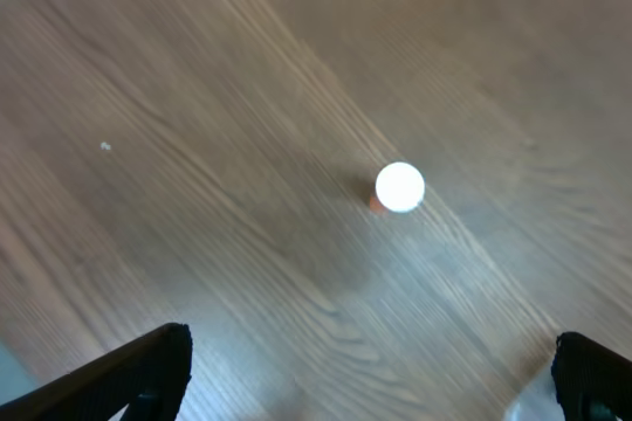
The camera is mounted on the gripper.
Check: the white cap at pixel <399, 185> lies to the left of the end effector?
No

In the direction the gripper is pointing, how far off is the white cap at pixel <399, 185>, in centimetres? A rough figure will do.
18 cm

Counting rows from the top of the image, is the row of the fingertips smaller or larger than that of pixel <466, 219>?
Larger

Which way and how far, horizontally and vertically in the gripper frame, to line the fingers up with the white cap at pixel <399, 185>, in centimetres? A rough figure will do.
2 cm right, 3 cm down

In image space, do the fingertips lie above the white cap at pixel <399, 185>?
No

